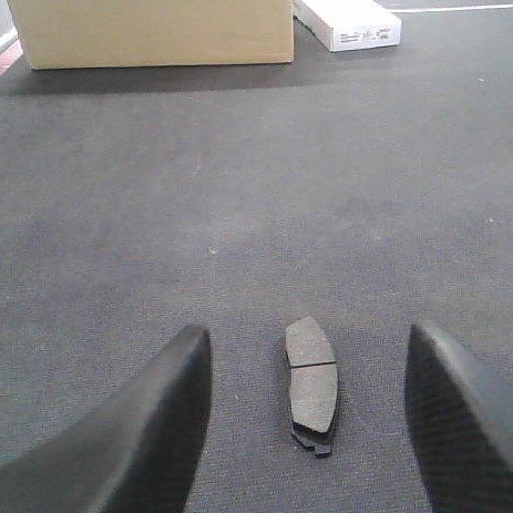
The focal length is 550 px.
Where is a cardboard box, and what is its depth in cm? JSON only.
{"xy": [74, 24], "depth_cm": 91.5}
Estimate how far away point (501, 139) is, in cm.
71.4
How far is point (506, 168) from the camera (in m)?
0.646
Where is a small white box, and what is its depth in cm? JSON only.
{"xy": [345, 20], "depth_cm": 104.4}
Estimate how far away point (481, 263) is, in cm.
49.9
